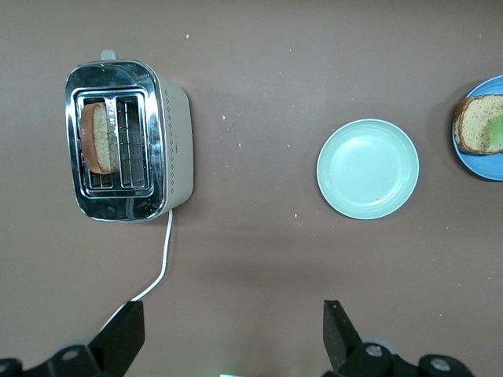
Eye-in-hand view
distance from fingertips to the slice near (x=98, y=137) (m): 0.36
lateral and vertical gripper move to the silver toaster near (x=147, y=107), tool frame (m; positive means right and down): [-0.15, -0.16]
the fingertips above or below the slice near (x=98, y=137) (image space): below
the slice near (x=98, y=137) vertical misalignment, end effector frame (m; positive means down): -0.11
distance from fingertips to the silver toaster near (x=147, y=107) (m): 0.37
